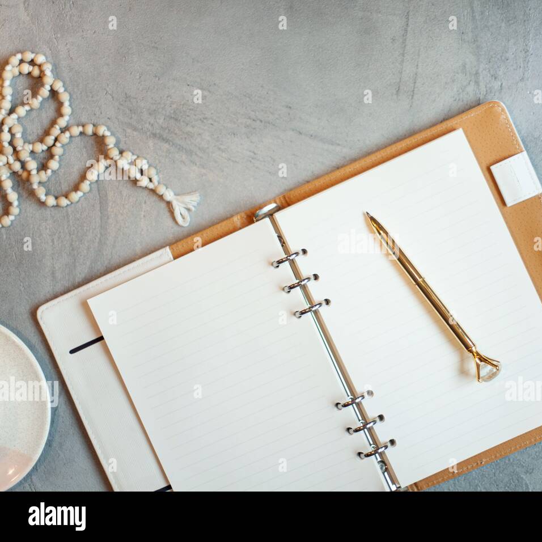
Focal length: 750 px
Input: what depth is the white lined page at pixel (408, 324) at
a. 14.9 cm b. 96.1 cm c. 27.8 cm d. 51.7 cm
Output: d.
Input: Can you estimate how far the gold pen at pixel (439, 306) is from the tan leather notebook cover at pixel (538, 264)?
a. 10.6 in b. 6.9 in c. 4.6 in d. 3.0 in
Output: d.
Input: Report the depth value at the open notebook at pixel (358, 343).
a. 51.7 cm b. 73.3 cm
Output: a.
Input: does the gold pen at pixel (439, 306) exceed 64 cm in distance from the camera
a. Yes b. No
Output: b.
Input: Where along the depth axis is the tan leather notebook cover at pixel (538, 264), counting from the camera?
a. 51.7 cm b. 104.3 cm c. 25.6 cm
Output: a.
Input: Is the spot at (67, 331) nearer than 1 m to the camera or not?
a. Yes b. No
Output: a.
